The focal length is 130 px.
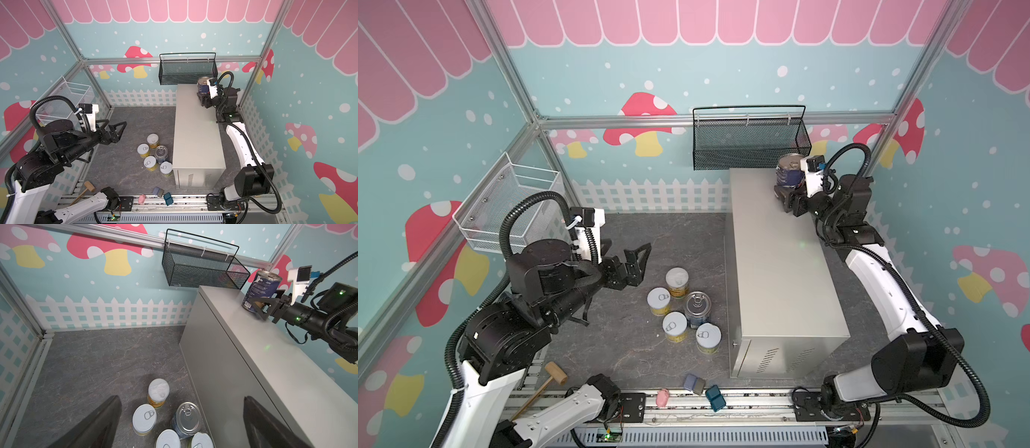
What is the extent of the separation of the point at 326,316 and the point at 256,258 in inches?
21.16

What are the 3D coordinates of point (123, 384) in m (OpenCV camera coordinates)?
(-0.238, 0.200, 0.513)

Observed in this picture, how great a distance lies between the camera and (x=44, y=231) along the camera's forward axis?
1.305ft

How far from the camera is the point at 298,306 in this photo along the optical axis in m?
0.356

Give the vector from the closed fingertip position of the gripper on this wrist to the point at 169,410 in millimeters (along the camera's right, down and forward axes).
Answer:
(-46, 239, 398)

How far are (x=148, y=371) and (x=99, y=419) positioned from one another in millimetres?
529

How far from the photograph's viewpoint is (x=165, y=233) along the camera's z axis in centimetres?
50.7

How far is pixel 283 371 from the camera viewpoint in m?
0.287

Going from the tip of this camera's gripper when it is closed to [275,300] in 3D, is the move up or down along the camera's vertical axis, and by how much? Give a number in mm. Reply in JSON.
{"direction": "up", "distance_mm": 133}

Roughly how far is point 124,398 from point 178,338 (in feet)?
1.304

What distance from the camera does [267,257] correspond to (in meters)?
0.743

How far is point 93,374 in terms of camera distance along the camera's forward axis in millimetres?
509

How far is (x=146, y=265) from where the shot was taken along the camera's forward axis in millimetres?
565

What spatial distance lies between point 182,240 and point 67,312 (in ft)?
2.006

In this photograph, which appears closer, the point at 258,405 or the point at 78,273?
the point at 258,405

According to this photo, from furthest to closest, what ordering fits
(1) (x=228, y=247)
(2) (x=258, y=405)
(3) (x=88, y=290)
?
(1) (x=228, y=247)
(3) (x=88, y=290)
(2) (x=258, y=405)

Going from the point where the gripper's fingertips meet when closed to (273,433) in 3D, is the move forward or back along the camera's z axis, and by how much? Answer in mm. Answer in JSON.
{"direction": "back", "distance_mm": 29}

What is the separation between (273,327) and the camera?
0.420m

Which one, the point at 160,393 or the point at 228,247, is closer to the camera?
the point at 160,393

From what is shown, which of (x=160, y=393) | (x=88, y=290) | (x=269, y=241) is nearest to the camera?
(x=160, y=393)

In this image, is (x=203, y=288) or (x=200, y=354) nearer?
(x=203, y=288)

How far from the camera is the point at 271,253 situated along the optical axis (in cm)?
73.1

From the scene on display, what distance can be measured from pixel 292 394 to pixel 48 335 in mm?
916

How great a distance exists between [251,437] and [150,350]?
1.993 feet

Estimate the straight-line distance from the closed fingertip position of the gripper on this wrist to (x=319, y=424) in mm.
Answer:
295

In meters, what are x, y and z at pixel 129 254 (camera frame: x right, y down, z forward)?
(-0.213, -0.299, 0.514)

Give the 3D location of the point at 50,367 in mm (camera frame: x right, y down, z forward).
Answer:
(-510, 129, 485)
